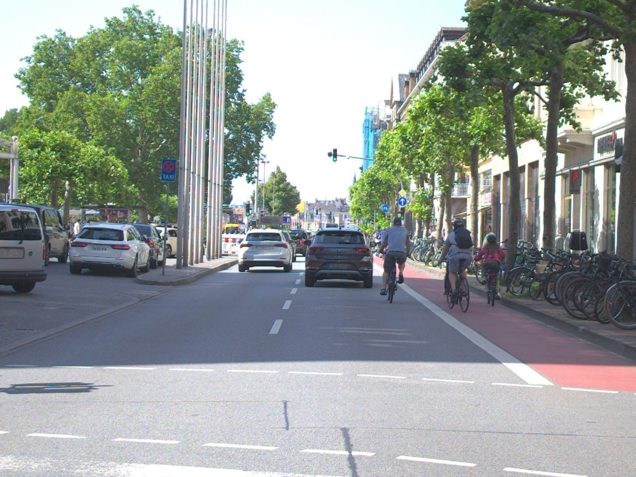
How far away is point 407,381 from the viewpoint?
13.8m

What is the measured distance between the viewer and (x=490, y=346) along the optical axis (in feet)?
60.3

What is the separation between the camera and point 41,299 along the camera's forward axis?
86.8ft

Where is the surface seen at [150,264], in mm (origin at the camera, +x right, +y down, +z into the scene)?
(-4792, 736, 39333)

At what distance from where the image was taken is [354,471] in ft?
27.9

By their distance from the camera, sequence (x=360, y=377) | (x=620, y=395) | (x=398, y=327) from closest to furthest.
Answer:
(x=620, y=395), (x=360, y=377), (x=398, y=327)

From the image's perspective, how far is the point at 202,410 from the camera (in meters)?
11.5

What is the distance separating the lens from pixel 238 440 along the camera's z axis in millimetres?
9663

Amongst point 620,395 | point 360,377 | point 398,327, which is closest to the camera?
point 620,395

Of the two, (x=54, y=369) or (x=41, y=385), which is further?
(x=54, y=369)

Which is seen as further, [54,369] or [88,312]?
[88,312]

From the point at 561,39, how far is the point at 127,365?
54.8 ft

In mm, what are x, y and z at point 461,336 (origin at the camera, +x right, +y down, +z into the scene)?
(2081, 1413, 19951)

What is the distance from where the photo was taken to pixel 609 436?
34.2ft

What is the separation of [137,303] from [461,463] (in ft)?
61.4

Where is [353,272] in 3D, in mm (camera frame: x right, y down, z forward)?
(906, 866, 34911)

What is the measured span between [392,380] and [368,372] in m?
0.70

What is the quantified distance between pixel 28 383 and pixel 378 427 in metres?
4.84

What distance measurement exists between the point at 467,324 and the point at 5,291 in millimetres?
10476

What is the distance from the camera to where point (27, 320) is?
2183 cm

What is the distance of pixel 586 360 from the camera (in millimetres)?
16735

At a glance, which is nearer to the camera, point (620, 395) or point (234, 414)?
point (234, 414)

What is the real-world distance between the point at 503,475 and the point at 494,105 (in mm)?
33139
